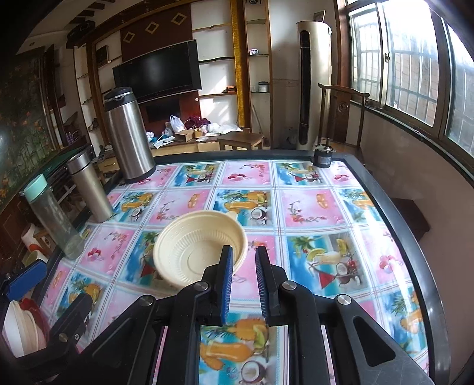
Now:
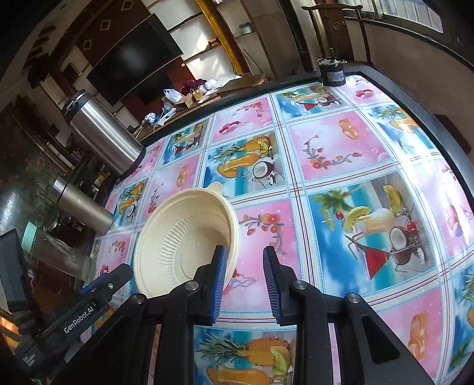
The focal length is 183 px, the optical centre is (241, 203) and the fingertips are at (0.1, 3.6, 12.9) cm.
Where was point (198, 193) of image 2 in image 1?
[218, 215]
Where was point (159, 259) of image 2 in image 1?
[170, 254]
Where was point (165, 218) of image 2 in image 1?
[183, 226]
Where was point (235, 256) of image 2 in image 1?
[240, 264]
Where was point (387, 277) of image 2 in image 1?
[333, 289]
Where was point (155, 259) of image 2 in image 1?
[168, 254]
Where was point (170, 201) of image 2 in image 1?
[192, 215]
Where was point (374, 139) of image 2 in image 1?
[337, 210]
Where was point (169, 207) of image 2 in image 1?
[190, 219]
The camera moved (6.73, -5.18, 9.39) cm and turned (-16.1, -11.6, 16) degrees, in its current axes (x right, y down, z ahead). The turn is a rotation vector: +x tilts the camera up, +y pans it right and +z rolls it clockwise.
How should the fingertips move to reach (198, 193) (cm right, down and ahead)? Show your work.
In image 1: (218, 215)
Lens distortion: small
Corrected for the turn = (218, 215) rotated by (16.1, 11.6, -16) degrees = (252, 164)
Parallax in x = 252 - 198 = 54 px
Pixels from centre = 252 - 241 = 11 px
Depth = (focal length · move right - pixels from centre · move ahead) / parallax = (183 · 6.73 - 11 · 9.39) / 54 = (1231.59 - 103.29) / 54 = 1128.3 / 54 = 20.9 cm
Right of the camera ≈ -5.1 cm
Down from the camera ≈ -1.2 cm
Offset = (right, down, depth) - fingertips = (-5.1, -1.2, 20.9) - (0.1, 3.6, 12.9) = (-5.2, -4.8, 8.0) cm
If I closed now, would that point be between the fingertips? no
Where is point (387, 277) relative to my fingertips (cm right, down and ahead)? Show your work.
In image 1: (333, 289)
Lens distortion: too large to triangulate
Estimated depth ≈ 12.1 cm
Right of the camera ≈ 13.7 cm
Down from the camera ≈ 6.9 cm
Offset = (right, down, depth) - fingertips = (13.7, 6.9, 12.1) - (0.1, 3.6, 12.9) = (13.6, 3.3, -0.8) cm
If I closed now, would that point be between the fingertips? no
